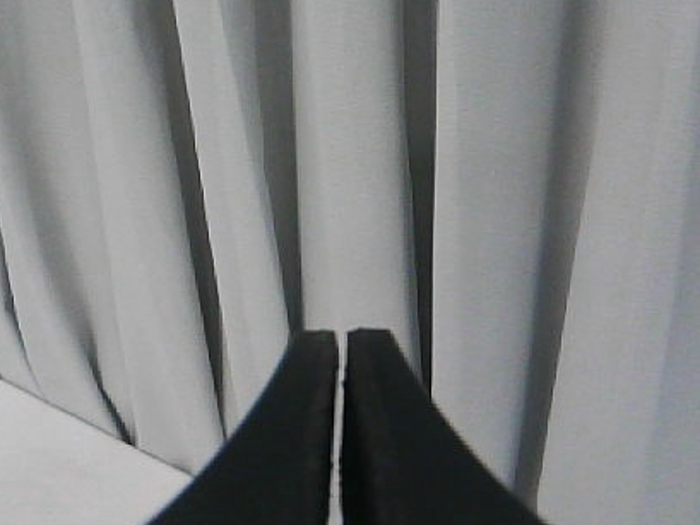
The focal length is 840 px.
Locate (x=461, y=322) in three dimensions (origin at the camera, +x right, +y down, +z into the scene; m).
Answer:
(0.074, 0.040, 0.569)

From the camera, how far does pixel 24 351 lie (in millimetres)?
960

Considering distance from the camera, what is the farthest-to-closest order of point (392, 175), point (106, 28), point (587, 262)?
point (106, 28) → point (392, 175) → point (587, 262)

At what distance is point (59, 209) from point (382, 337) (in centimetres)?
75.8

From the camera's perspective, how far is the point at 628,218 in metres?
0.476

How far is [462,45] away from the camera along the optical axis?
0.474m

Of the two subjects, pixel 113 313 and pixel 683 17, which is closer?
pixel 683 17

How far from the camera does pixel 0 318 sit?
95.0cm

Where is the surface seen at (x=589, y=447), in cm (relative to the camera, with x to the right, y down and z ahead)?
(15.5, 11.9, 56.4)

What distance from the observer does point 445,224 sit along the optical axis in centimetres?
53.7

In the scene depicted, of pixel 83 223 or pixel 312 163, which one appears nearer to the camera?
pixel 312 163

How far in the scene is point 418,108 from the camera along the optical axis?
1.768 feet

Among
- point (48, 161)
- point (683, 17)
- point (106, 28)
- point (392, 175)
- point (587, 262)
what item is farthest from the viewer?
point (48, 161)

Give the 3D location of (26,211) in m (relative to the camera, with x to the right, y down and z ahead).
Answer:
(-0.310, -0.049, 0.807)

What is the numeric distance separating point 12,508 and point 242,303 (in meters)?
0.345

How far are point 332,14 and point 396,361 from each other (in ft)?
1.435

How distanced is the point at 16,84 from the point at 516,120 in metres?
0.477

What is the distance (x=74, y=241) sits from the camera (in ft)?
2.719

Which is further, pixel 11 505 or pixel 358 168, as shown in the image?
pixel 11 505

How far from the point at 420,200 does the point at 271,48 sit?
150 millimetres

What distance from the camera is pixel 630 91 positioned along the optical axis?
448 millimetres

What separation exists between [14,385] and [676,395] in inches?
30.09

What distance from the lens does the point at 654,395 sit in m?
0.519
